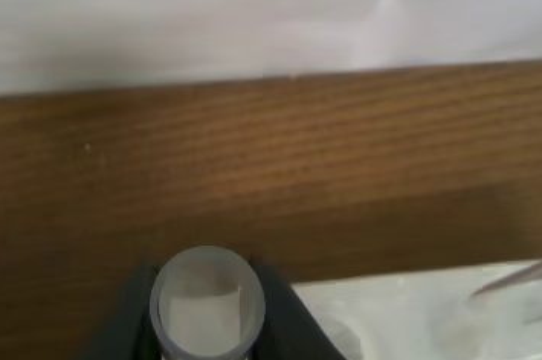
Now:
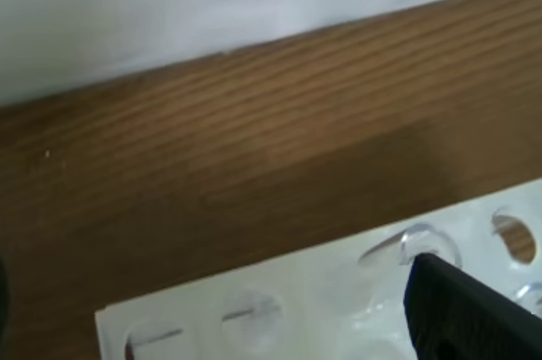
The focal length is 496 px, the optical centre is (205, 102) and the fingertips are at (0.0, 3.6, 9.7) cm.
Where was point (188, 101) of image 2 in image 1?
[247, 119]
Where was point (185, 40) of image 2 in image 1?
[251, 56]
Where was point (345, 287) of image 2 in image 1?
[447, 330]
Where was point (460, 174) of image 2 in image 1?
out of view
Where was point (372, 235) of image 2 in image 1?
[486, 271]
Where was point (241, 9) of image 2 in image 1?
[317, 32]
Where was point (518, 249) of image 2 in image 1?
out of view
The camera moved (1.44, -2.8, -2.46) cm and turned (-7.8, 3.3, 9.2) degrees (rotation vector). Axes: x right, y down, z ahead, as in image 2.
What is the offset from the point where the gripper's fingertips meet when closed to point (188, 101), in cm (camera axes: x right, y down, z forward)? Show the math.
Match in image 1: (247, 119)
Lens distortion: small
With the camera's turn undone = (247, 119) rotated by (7.8, -3.3, -9.2) degrees = (215, 47)
Shift in y = 47 - 101 = -54 px
Pixels from centre = 47 - 102 = -55 px
Depth = (focal length * move down - pixels from centre * move ahead) / shift = (496 * (-2.8) - (-55) * (-2.46)) / (-54) = (-1388.8 - 135.3) / (-54) = -1524.1 / (-54) = 28.2 cm
Right of the camera = (x - centre x) * depth / focal length = (188 - 205) * 28.2 / 496 = -1.0 cm
Down from the camera = (y - centre y) * depth / focal length = (101 - 102) * 28.2 / 496 = -0.1 cm
Offset = (right, down, depth) - fingertips = (-1.0, -0.1, 28.2) - (0.0, 3.6, 9.7) = (-1.0, -3.7, 18.5) cm
Is that point where the fingertips would close? no
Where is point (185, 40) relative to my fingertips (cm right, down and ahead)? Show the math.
Match in image 1: (251, 56)
Lens distortion: small
With the camera's turn undone = (251, 56) rotated by (7.8, -3.3, -9.2) degrees = (210, -18)
Shift in y = -18 - 40 = -58 px
Pixels from centre = -18 - 102 = -120 px
Depth = (focal length * move down - pixels from centre * move ahead) / shift = (496 * (-2.8) - (-120) * (-2.46)) / (-58) = (-1388.8 - 295.2) / (-58) = -1684 / (-58) = 29.0 cm
Right of the camera = (x - centre x) * depth / focal length = (185 - 205) * 29.0 / 496 = -1.2 cm
Down from the camera = (y - centre y) * depth / focal length = (40 - 102) * 29.0 / 496 = -3.6 cm
Offset = (right, down, depth) - fingertips = (-1.2, -3.6, 29.0) - (0.0, 3.6, 9.7) = (-1.2, -7.2, 19.3) cm
Is that point where the fingertips would close? no
